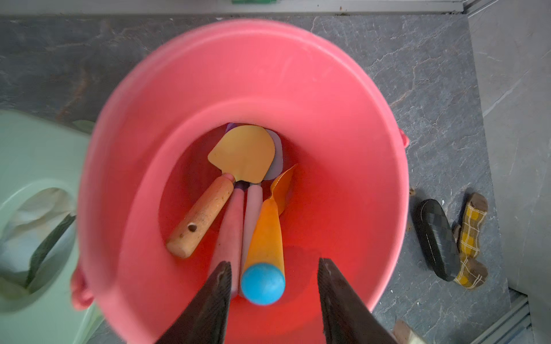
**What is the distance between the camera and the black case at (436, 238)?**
The depth is 36.2 cm.

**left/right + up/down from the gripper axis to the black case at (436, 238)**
It's 30.4 cm right and 19.1 cm down in the gripper's frame.

